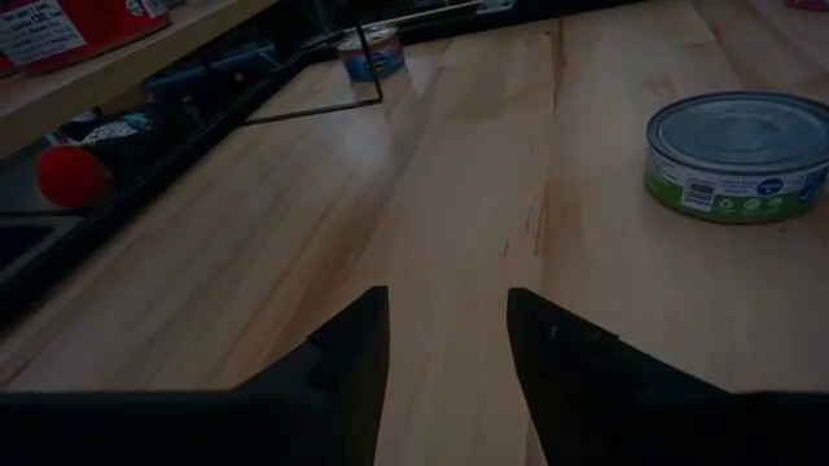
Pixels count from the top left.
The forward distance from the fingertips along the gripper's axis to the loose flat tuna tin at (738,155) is 10.8 centimetres.
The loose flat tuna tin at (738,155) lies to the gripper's right.
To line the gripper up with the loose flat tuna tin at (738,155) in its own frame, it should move 14.6 centimetres to the right and 2.3 centimetres up.
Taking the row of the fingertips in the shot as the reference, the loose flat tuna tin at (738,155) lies above it.
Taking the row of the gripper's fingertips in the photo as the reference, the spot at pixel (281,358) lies below it.
